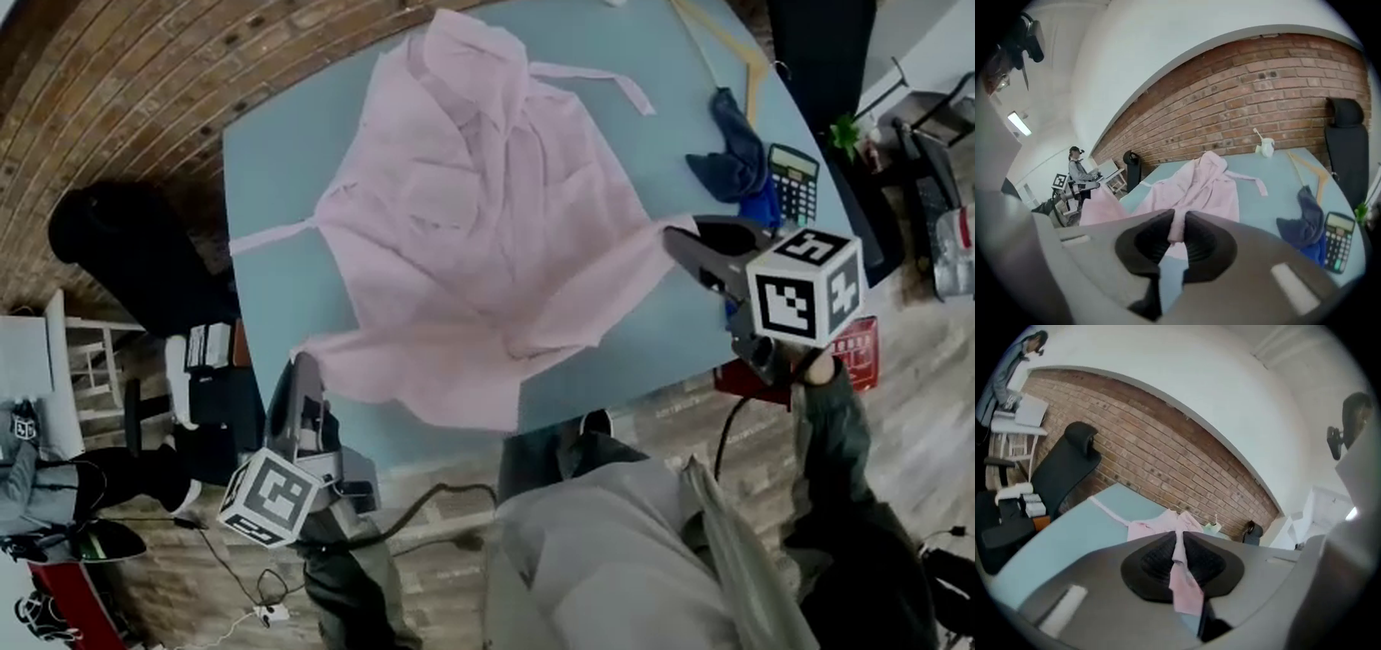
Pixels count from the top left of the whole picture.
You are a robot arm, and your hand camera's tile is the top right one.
how far away is the robe at [1197, 184] from the camera in this shot 467 millimeters
From the camera, how far is the spot at pixel [1118, 96]? 657 millimeters
What depth would a depth sensor at the camera report for the spot at pixel [1115, 136]? 1248 millimeters
camera to the spot at pixel [1256, 178] distance pls 358 millimeters
